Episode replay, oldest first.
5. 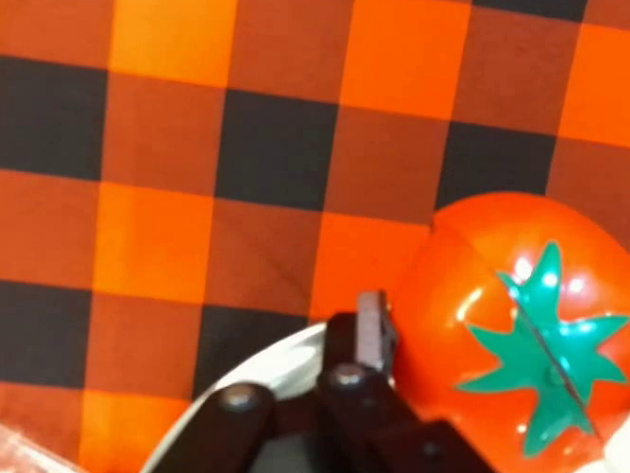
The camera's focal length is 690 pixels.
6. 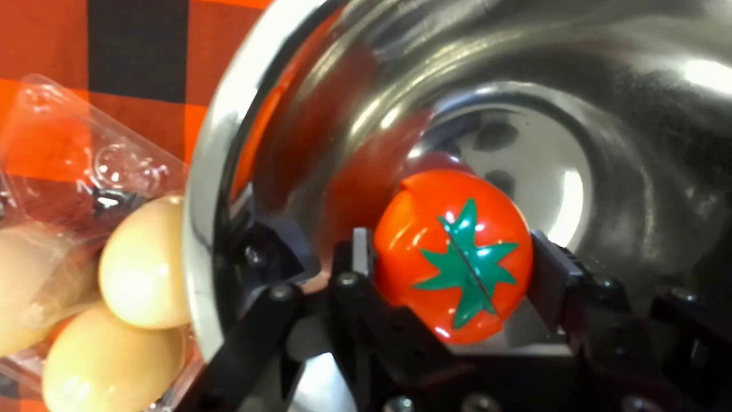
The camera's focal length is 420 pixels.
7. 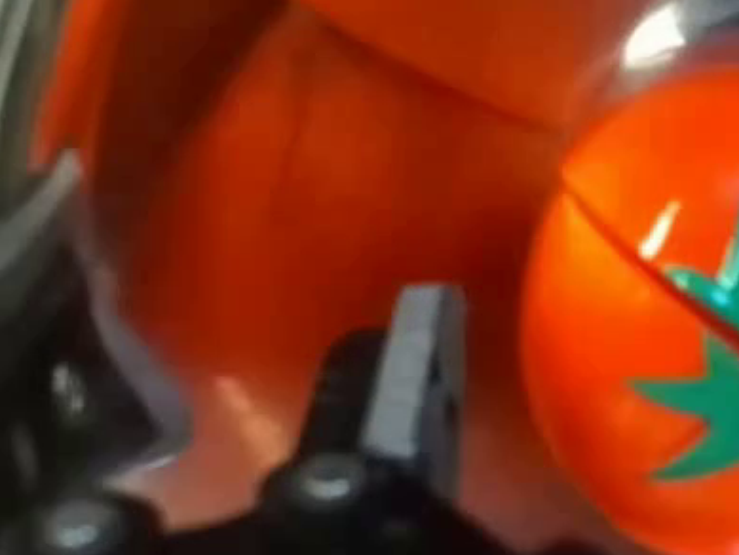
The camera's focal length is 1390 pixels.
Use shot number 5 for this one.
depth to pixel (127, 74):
0.257 meters
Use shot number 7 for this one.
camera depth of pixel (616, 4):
0.172 meters
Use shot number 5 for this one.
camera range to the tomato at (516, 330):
0.138 meters
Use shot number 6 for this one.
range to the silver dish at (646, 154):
0.175 meters
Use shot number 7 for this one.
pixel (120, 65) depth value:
0.136 meters
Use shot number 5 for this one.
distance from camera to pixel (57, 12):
0.255 meters
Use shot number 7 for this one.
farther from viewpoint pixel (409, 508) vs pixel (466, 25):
Pixel (466, 25)
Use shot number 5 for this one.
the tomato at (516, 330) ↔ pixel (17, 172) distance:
0.200 meters
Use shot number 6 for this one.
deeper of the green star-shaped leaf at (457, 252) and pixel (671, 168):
Pixel (671, 168)
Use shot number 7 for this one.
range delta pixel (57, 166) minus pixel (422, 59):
-0.034 meters
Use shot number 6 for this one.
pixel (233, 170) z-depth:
0.122 meters
